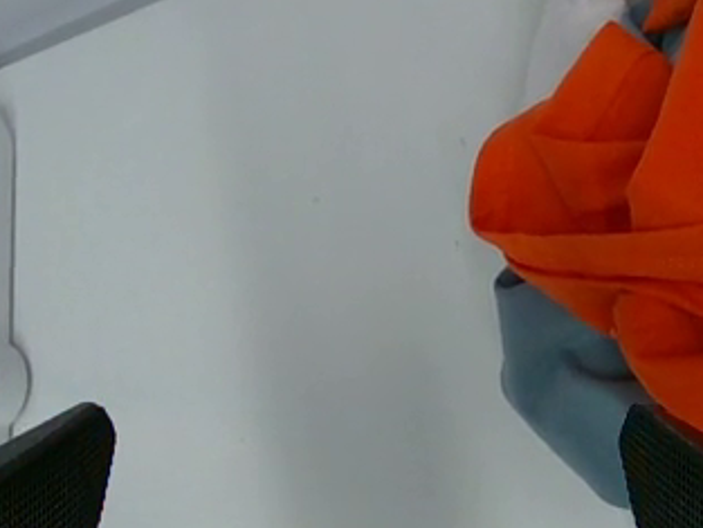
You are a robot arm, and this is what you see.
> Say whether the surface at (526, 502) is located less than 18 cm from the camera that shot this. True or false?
False.
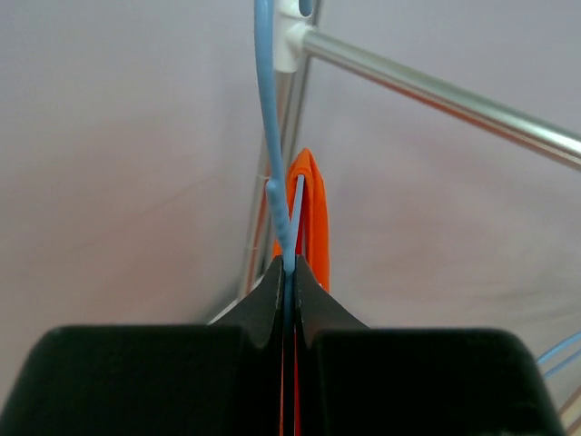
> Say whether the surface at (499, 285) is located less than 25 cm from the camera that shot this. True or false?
False.
